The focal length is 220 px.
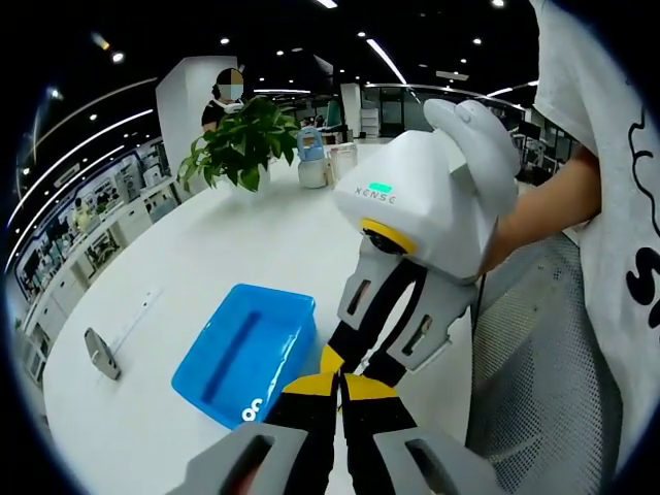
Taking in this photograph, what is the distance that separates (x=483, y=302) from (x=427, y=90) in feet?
18.10

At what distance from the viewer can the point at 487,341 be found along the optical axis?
21.8cm

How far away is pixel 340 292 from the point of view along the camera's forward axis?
1.080 ft

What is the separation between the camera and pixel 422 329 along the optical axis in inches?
4.75

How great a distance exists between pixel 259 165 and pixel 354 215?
57.6 cm

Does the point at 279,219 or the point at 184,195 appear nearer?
the point at 279,219

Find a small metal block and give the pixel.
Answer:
[100,353]

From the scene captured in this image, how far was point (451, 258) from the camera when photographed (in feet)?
0.26

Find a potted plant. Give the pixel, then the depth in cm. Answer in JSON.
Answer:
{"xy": [242, 144], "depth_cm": 46.1}

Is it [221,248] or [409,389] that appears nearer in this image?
[409,389]

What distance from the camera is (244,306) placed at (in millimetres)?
286

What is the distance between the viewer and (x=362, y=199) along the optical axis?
0.08 m

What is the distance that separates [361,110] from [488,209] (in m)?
5.11

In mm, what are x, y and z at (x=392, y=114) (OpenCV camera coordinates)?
(1238, -3357, 3972)

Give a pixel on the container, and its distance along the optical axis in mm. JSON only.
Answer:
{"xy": [248, 351], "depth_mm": 255}

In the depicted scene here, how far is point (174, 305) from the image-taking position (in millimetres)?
332

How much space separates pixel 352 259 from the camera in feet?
1.27

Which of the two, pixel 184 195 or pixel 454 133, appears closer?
pixel 454 133

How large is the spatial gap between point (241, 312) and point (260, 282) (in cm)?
9.1

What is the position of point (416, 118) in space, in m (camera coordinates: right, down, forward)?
(1.794, -3.318, 3.919)
